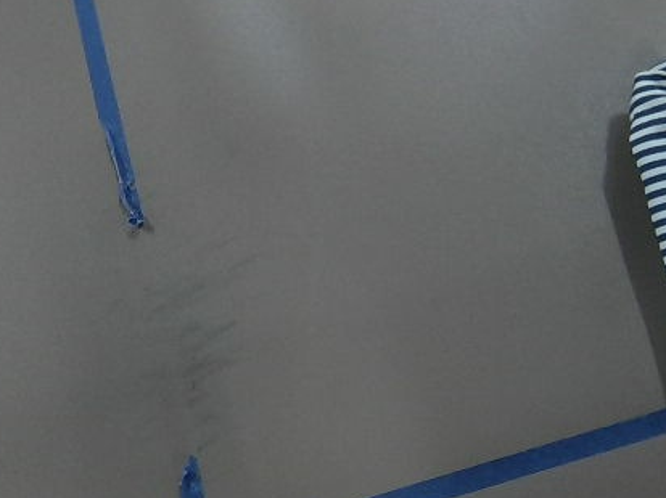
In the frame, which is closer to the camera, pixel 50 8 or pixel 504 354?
pixel 504 354

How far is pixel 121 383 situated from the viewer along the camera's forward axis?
1.082 ft

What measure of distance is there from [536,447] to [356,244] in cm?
11.8

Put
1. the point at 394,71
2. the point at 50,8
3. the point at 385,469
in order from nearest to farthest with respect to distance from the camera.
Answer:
the point at 385,469 → the point at 394,71 → the point at 50,8

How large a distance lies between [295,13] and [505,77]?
0.356 ft

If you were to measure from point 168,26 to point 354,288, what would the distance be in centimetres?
16.3

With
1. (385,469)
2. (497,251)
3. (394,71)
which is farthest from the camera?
(394,71)

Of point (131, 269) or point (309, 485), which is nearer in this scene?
point (309, 485)

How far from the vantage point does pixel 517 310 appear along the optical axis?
1.064 feet

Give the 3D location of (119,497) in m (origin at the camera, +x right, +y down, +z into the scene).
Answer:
(-0.089, 0.104, 0.315)

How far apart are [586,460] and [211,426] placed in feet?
0.522

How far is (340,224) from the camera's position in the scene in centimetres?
34.4

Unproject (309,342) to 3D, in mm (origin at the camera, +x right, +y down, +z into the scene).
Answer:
(-10, 41, 328)

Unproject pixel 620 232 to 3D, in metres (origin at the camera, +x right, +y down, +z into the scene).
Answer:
(0.131, -0.008, 0.334)

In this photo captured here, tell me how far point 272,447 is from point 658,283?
7.29 inches

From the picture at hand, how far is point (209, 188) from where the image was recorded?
0.354 meters

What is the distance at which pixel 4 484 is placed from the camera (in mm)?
321

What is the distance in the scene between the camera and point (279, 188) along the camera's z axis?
1.153 ft

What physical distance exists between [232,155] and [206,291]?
6.7 cm

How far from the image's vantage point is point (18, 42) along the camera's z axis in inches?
15.20

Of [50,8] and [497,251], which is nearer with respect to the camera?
[497,251]

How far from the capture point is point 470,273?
331mm

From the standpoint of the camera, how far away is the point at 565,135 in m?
0.349
